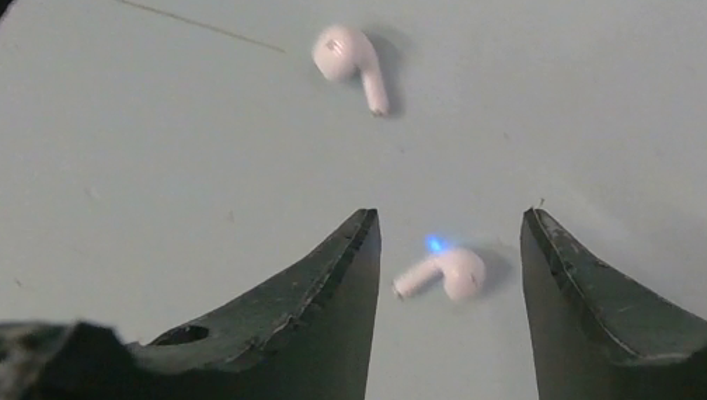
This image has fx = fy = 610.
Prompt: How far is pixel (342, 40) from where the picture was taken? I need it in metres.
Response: 0.195 m

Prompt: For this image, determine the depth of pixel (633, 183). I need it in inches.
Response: 8.1 in

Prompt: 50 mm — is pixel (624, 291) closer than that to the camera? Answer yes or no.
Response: no

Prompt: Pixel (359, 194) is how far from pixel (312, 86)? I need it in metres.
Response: 0.040 m

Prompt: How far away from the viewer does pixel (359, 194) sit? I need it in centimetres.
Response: 21.0 cm

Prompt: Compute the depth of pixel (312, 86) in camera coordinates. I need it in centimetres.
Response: 20.3 cm

